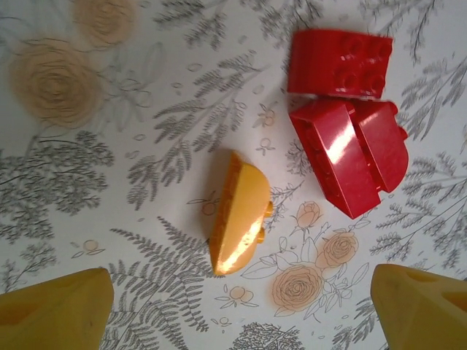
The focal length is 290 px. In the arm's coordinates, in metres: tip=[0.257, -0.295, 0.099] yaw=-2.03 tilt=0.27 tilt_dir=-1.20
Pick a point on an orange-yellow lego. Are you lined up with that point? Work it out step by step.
Orange-yellow lego: pixel (237, 215)
Spot straight below the gripper: (218, 211)
Gap right in the image ≈ 0.009 m
Gap up in the image ≈ 0.001 m
Image right, in the arm's axes = (cos(yaw), sin(yaw)) = (cos(-2.03), sin(-2.03)) = (-0.443, -0.896)
Image up, in the arm's axes = (-sin(yaw), cos(yaw)) = (0.896, -0.443)
Move = gap right · image right + gap up · image up = 0.009 · (-0.443, -0.896) + 0.001 · (0.896, -0.443) = (-0.003, -0.009) m
Target = tip + move = (0.257, -0.295) + (-0.003, -0.009) = (0.254, -0.304) m
Distance to move = √((-0.003)² + (-0.009)²) = 0.009 m
Lined up (within 0.02 m)? 0.009 < 0.02, so yes
